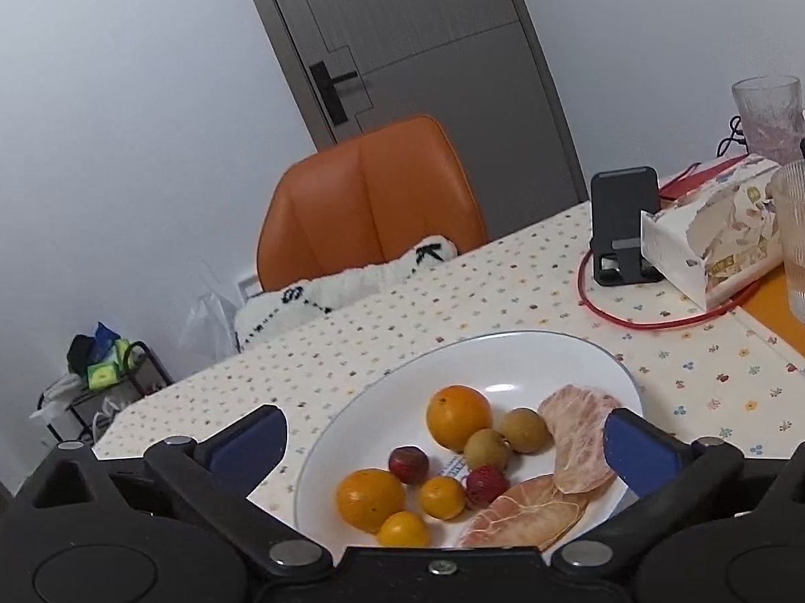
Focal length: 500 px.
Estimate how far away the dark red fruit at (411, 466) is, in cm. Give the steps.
Actual size ≈ 2.5 cm
Endpoints: (387, 466), (429, 466)
Size in the image = 429 - 387 = 42 px
Distance = focal length · actual size / size in the image = 500 · 2.5 / 42 = 29.8 cm
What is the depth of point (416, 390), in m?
0.350
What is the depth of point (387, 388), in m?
0.350
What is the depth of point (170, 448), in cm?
8.1
